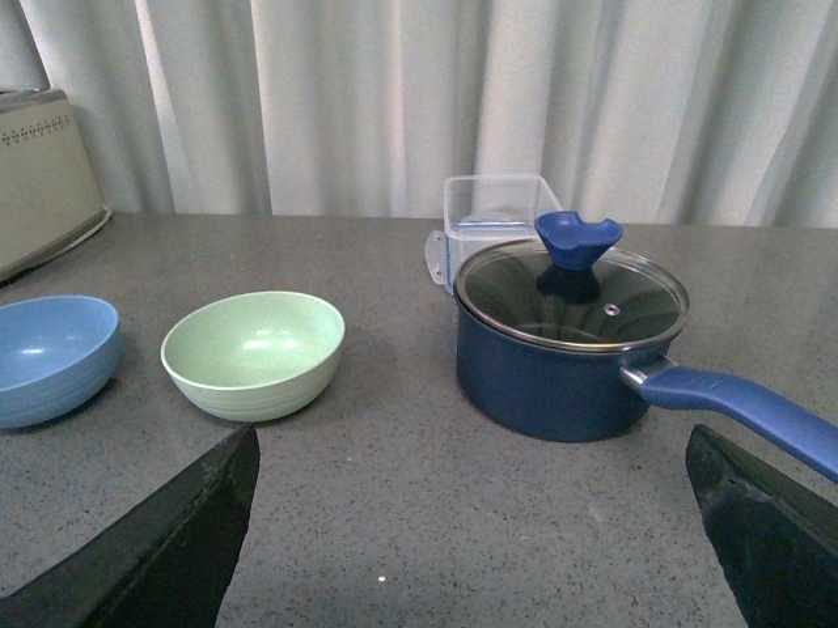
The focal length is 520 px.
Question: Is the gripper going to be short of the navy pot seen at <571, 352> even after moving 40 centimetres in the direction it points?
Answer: No

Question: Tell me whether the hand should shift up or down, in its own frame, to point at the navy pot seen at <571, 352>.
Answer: Down

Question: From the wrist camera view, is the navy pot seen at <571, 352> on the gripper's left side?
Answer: No

